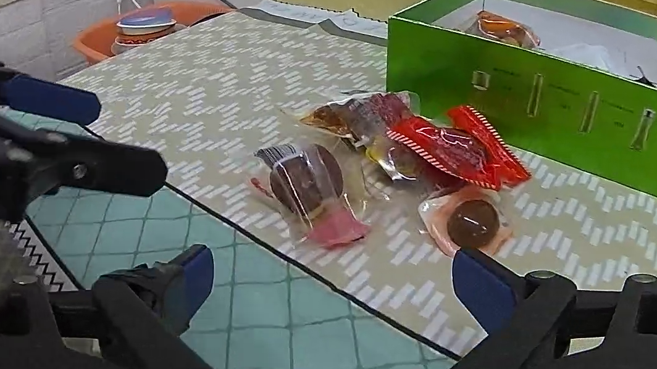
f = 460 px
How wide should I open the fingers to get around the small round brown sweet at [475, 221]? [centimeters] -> 2.6
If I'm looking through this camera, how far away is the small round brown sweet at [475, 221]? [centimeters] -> 21.7
